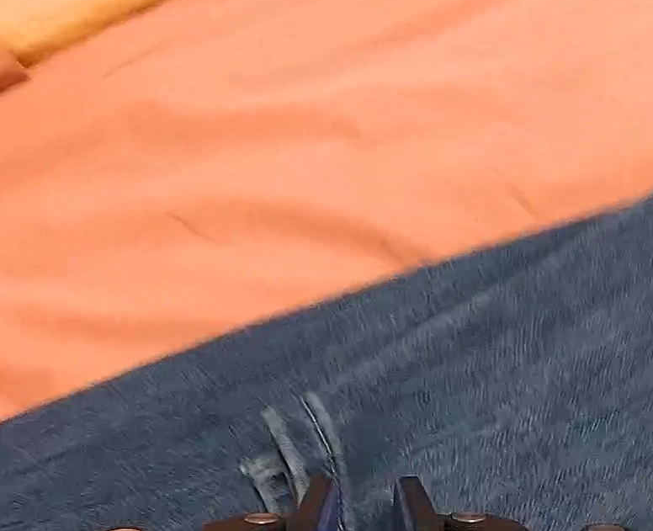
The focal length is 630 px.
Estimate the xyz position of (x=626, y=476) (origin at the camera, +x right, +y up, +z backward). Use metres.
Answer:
(0.097, -0.067, -0.178)

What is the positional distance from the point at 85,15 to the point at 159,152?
0.766 feet

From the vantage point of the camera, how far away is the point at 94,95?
39.6 centimetres

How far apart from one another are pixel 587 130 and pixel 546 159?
1.56 inches

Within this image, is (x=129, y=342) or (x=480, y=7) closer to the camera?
(x=129, y=342)

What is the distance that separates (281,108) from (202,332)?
15.4 cm

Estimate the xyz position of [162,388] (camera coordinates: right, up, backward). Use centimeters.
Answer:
(-6.2, -4.5, -22.6)

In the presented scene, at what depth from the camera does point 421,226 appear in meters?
0.27

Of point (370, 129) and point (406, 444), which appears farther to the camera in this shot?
point (370, 129)

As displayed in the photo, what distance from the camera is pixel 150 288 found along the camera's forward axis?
26.9 cm

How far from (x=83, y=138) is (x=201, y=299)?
0.17 metres

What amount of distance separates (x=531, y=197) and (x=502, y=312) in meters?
0.08

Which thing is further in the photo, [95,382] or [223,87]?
[223,87]

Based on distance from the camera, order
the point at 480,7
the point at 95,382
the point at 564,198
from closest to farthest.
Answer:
the point at 95,382 < the point at 564,198 < the point at 480,7

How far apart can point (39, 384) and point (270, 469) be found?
0.372 ft

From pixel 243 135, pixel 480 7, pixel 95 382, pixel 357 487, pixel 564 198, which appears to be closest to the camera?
pixel 357 487

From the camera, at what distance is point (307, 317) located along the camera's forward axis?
24.2 cm

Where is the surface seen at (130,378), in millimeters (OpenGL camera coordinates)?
(-76, -42, -231)

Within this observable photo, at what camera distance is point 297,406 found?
21.1 cm

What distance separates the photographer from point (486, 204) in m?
0.28

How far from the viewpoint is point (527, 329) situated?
224 mm

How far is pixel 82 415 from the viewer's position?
221mm

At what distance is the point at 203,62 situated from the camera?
0.40m
